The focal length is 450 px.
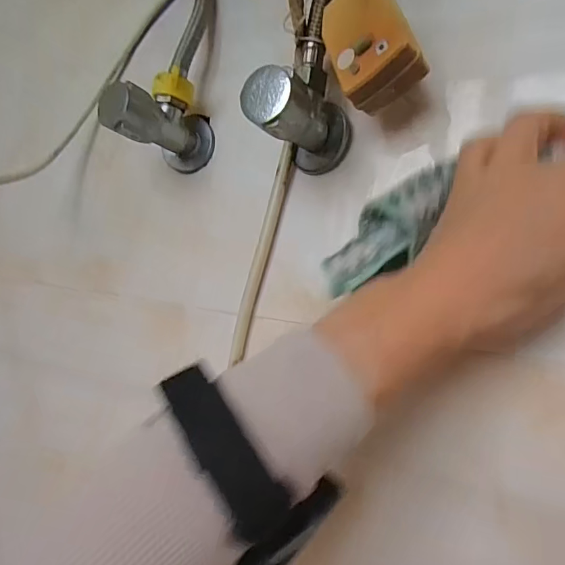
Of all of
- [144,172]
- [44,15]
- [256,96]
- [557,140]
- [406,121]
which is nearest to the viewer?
[557,140]

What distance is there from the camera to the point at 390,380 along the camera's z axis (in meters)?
0.181

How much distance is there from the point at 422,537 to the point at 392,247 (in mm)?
166

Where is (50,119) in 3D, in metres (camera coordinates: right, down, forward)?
(-0.280, -0.197, 0.540)

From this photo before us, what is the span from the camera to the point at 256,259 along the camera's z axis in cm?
32.4

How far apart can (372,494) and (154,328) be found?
0.719ft

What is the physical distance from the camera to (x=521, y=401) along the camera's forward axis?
0.780 ft

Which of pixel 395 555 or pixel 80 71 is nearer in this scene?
pixel 395 555

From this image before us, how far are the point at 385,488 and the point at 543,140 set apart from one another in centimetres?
20.7

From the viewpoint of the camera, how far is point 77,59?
555mm

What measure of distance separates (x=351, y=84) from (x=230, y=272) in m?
0.180

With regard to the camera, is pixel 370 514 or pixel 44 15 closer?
pixel 370 514

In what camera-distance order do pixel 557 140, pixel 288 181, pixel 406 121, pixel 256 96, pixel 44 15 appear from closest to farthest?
1. pixel 557 140
2. pixel 256 96
3. pixel 406 121
4. pixel 288 181
5. pixel 44 15

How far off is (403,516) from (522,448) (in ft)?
0.259

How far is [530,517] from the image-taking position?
233mm

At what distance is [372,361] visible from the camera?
180 millimetres

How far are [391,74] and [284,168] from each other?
10.0 centimetres

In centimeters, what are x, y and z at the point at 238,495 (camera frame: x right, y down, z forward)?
(-1.6, 7.6, 16.1)

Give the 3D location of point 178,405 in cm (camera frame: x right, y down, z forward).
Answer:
(-4.1, 4.8, 17.5)

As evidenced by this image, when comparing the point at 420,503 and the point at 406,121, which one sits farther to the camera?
the point at 406,121

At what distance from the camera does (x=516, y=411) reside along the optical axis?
23.9 centimetres

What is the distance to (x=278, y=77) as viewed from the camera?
245 mm

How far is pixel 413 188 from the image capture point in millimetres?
240
